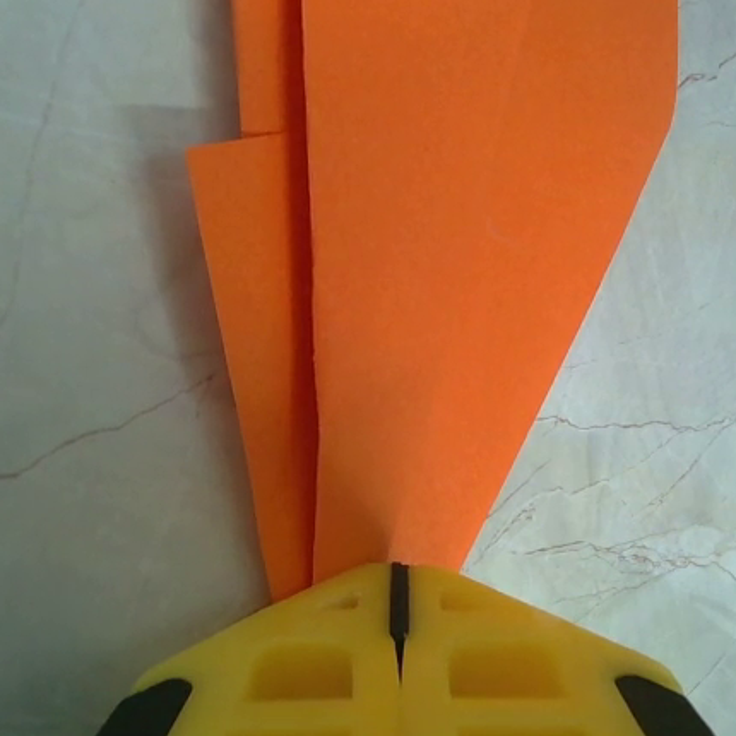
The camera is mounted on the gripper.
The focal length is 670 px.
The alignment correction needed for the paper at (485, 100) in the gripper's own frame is 12 millimetres right and 63 millimetres up.
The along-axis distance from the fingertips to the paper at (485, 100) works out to 30 millimetres.
